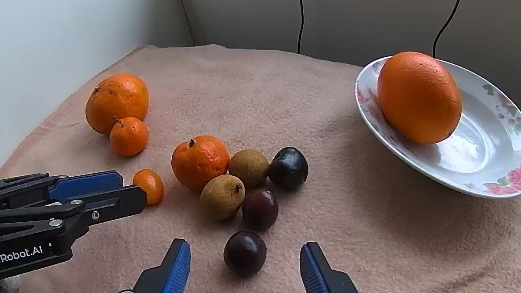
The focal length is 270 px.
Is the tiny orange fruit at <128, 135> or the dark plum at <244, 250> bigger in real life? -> The tiny orange fruit
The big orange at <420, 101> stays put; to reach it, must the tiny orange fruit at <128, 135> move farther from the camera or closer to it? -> Closer
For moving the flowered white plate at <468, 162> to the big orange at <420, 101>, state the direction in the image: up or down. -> Up
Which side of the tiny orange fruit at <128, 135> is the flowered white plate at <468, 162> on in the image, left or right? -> Right
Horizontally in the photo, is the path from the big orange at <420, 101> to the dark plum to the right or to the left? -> Left
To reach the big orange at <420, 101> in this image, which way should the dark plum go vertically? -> Up
